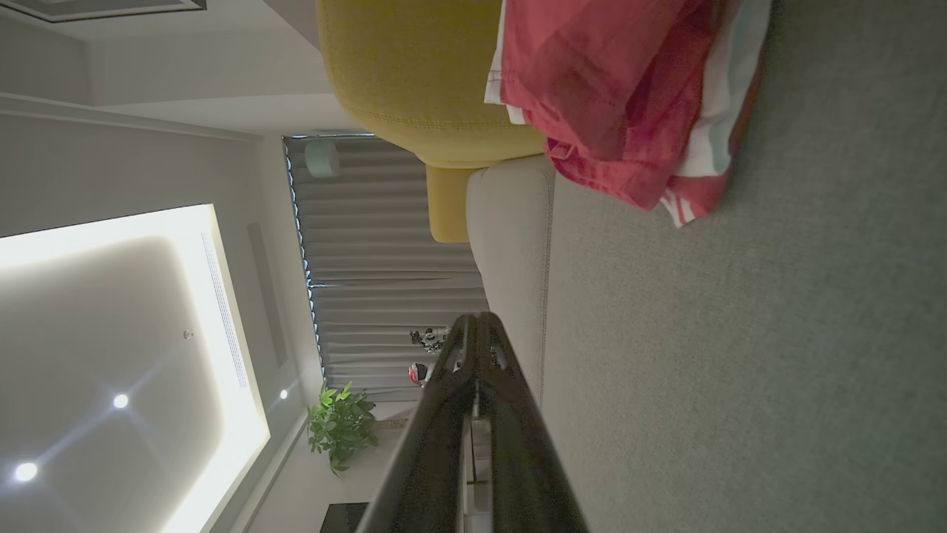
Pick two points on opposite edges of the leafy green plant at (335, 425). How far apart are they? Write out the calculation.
Actual size ≈ 67.4 cm
Opposite edges: (310, 446), (367, 401)
Size in the image = √((367 - 310)² + (446 - 401)²) = 73 px
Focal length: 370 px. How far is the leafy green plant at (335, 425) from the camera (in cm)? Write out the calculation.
Distance from the camera = focal length · actual size / size in the image = 370 · 67.4 / 73 = 341.6 cm
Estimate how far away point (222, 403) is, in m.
2.785
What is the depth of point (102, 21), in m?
1.351
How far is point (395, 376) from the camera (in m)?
4.273
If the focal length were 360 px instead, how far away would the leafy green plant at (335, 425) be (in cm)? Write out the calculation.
Distance from the camera = focal length · actual size / size in the image = 360 · 67.4 / 73 = 332.4 cm
